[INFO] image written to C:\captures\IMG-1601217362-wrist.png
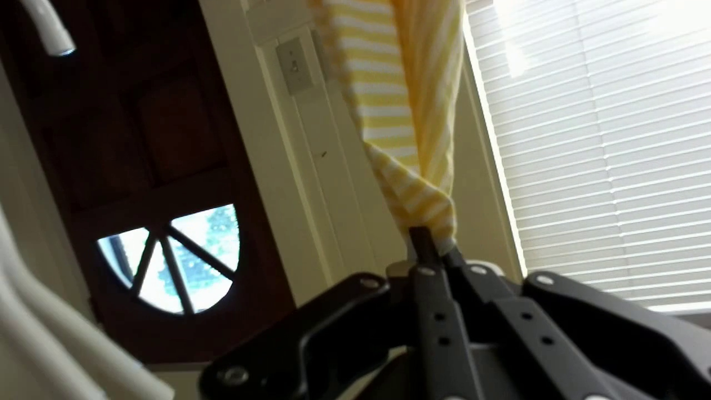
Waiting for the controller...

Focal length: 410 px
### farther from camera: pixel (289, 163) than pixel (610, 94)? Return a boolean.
true

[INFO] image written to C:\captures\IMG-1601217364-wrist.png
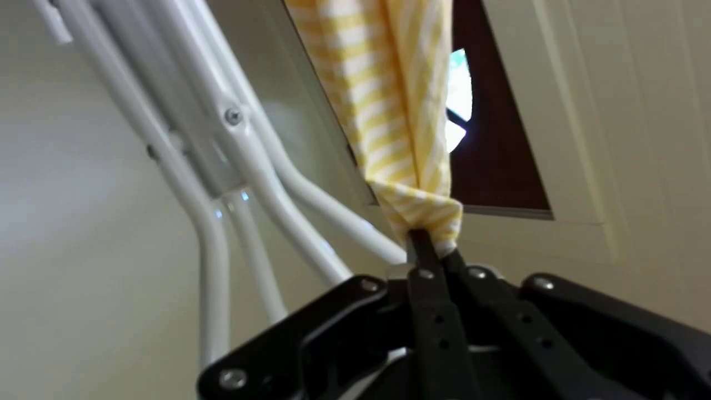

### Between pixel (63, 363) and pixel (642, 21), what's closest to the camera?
pixel (642, 21)

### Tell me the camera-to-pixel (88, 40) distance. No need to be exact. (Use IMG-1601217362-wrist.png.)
126 centimeters

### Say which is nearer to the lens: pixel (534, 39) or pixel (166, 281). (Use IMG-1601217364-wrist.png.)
pixel (534, 39)

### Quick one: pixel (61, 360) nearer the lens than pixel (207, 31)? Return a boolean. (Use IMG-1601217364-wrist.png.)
false

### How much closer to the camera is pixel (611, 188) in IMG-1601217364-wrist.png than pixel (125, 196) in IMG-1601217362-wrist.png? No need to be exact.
51 centimeters

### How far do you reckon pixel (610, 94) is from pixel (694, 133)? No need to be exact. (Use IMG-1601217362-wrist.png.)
14 centimeters

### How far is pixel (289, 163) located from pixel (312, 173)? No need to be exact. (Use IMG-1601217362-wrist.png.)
6 centimeters

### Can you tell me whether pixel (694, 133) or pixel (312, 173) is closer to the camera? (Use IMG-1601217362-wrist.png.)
pixel (694, 133)

